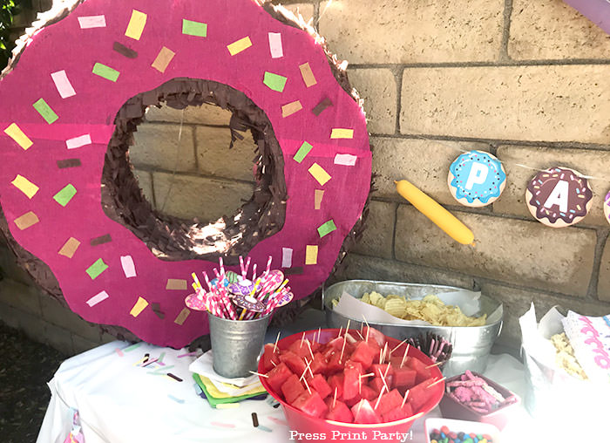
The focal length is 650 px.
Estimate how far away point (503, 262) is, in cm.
137.7
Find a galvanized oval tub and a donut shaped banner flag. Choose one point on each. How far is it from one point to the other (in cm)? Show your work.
Galvanized oval tub: at (457, 336), depth ≈ 121.0 cm
Donut shaped banner flag: at (559, 197), depth ≈ 125.8 cm
Difference across the image ≈ 33.4 cm
Depth difference = 125.8 - 121.0 = 4.8 cm
Straight-line distance = sqrt(difference across the image^2 + depth difference^2) = sqrt(33.4^2 + 4.8^2) = 33.7 cm
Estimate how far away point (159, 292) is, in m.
1.325
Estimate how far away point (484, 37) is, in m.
1.294
